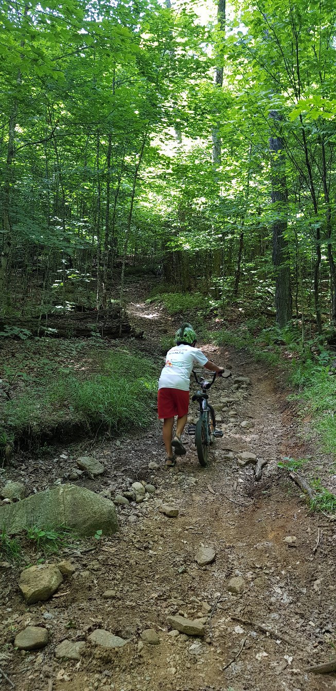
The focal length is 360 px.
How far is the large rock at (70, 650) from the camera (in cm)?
213.3
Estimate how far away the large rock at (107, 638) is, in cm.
222.7
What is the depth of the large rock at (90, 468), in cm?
441.4
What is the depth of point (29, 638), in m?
2.141
